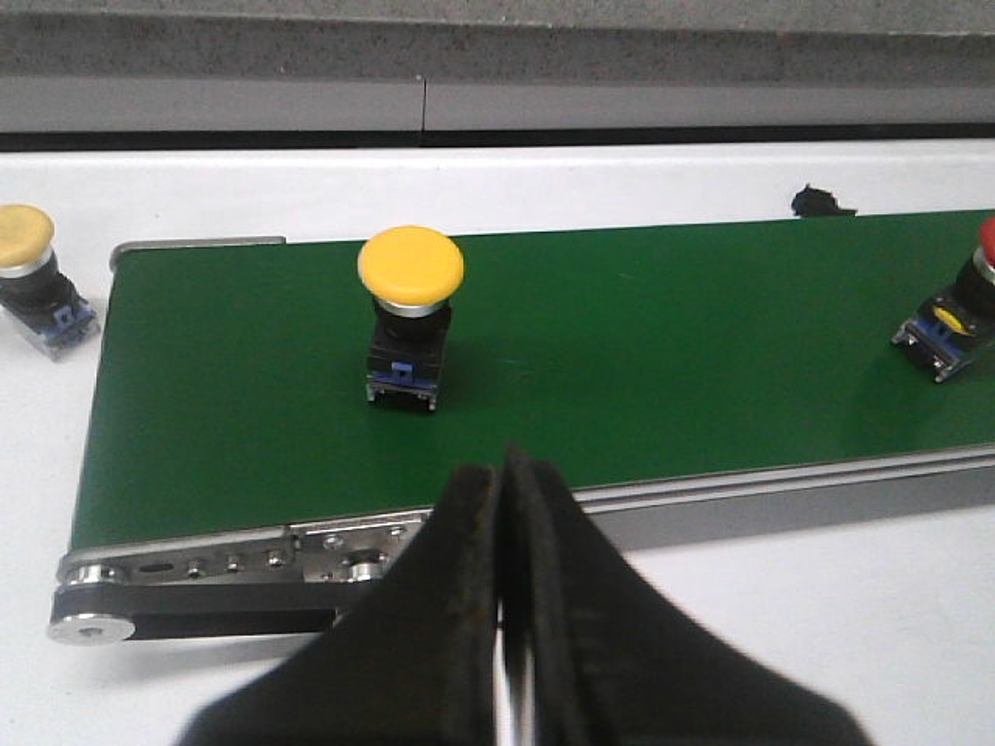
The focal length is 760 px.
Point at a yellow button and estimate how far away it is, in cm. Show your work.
Location: (409, 263)
Opposite edges: (358, 265), (462, 265)
Size in the image = 462 − 358 = 104 px
Physical size ≈ 3.7 cm
Distance from the camera = focal length × physical size / size in the image = 760 × 3.7 / 104 = 27.0 cm
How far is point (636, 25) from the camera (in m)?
0.49
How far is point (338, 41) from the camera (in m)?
0.46
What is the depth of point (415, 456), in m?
0.31
